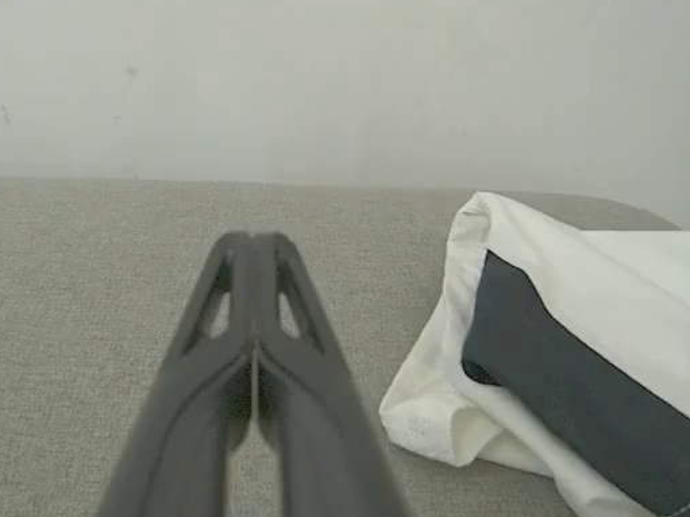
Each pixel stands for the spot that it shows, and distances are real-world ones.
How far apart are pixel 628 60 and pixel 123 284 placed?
51.0 centimetres

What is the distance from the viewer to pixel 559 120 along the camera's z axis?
2.156ft

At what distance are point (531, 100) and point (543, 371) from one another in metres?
0.415

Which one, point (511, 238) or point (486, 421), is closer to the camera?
point (486, 421)

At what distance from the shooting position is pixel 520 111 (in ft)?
2.126

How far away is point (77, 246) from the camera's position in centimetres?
38.6

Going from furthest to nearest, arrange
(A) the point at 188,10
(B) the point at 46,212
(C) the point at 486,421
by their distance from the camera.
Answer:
(A) the point at 188,10 > (B) the point at 46,212 > (C) the point at 486,421

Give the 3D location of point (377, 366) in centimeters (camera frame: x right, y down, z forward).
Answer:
(1.4, 5.1, 33.4)

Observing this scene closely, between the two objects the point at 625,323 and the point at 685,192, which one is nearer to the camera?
the point at 625,323

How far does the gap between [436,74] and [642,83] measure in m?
0.194

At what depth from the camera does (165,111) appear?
1.997 ft

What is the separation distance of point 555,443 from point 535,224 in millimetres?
144

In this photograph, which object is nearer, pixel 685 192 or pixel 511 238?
pixel 511 238

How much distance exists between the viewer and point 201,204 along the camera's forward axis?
45.6cm

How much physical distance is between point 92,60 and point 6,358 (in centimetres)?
36.5

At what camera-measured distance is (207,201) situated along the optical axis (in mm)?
461

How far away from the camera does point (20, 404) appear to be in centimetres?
27.9

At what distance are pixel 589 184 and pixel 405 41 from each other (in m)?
0.245

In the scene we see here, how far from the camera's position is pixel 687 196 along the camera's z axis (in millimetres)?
719

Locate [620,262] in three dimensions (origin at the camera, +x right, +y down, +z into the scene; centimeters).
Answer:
(14.4, 0.1, 37.7)

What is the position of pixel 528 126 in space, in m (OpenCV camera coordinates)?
(0.175, -0.128, 0.657)

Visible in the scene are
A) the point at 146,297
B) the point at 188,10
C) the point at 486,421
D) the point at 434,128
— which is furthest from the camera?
the point at 434,128

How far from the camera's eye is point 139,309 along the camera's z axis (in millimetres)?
343
